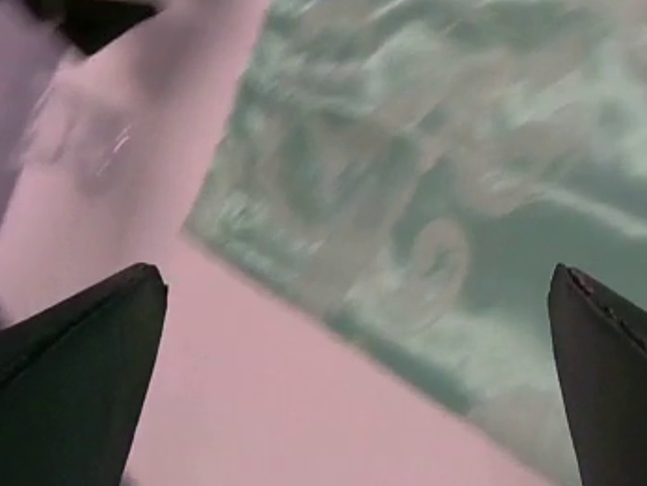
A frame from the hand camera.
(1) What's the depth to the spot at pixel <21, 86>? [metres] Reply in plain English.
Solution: The depth of the spot at pixel <21, 86> is 0.827 m.
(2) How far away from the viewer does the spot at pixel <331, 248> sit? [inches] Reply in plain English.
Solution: The spot at pixel <331, 248> lies at roughly 18.1 in from the camera.
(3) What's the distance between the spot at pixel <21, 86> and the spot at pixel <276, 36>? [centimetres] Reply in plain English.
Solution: In the real scene, the spot at pixel <21, 86> and the spot at pixel <276, 36> are separated by 41.8 cm, point to point.
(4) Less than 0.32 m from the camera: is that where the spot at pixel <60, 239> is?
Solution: no
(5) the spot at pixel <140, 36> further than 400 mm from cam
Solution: yes
